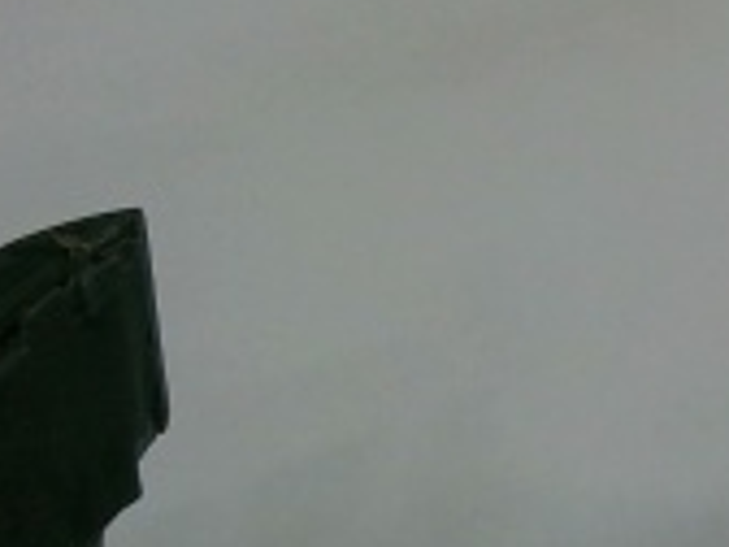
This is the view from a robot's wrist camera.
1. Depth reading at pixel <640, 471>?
177 millimetres
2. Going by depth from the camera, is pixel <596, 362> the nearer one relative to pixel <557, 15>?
yes
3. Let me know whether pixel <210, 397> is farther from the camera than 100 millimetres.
yes
